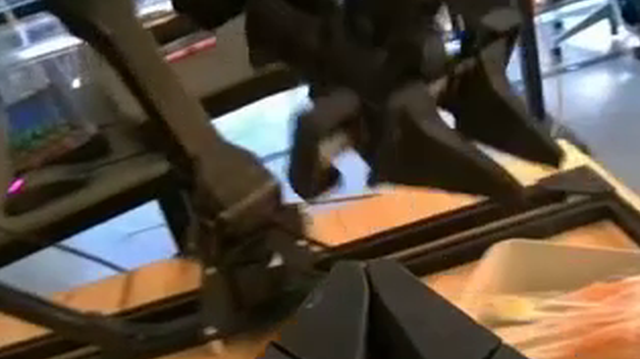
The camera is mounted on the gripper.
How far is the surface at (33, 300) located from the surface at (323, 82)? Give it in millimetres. roughly 408 mm
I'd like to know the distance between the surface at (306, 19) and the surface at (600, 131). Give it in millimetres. They're about 2452 mm apart.
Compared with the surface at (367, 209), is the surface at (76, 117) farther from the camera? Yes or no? yes
